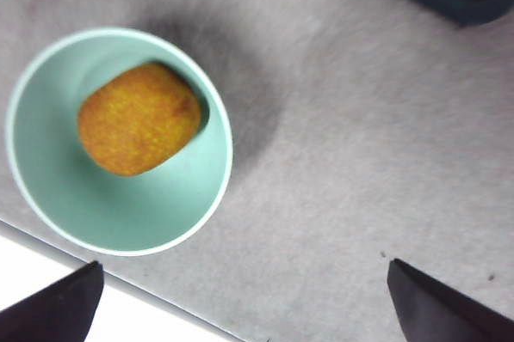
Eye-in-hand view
left/right shift for the bowl near (111,214) = Left 0.084 m.
remaining stroke from the gripper tips to the bowl near (111,214) = 0.113 m.
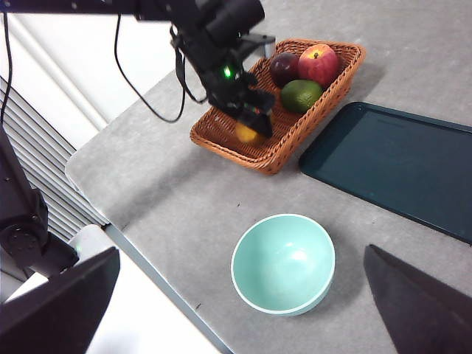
left/right shift for the mint-teal bowl near (282,261) = Right 0.052 m.
remaining stroke from the gripper tips to the mint-teal bowl near (282,261) = 0.252 m.
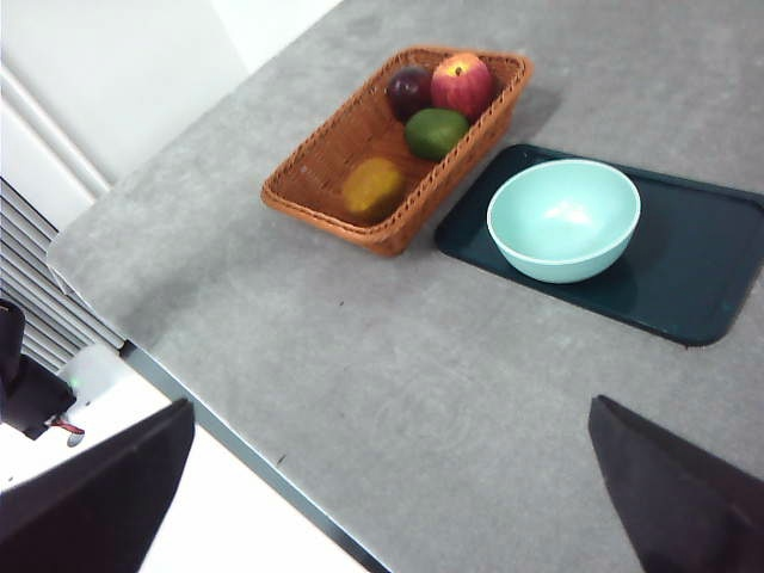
left/right shift for the bowl near (564,217) = Right 0.160 m.
remaining stroke from the gripper tips to the bowl near (564,217) = 0.385 m.
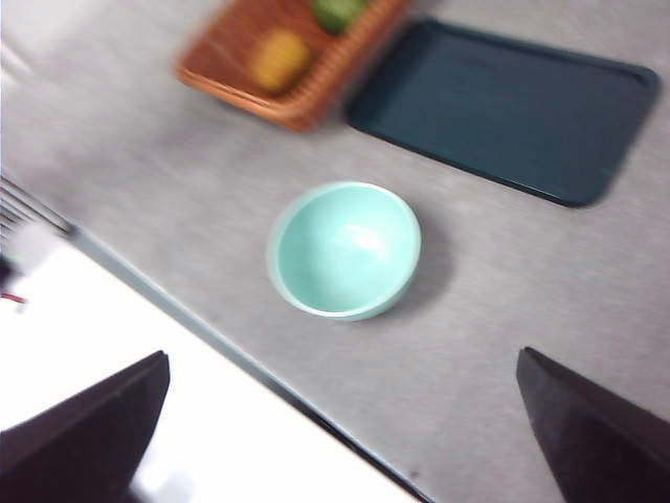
remaining stroke from the gripper tips to the mint-teal bowl near (345,245) = 0.294 m.
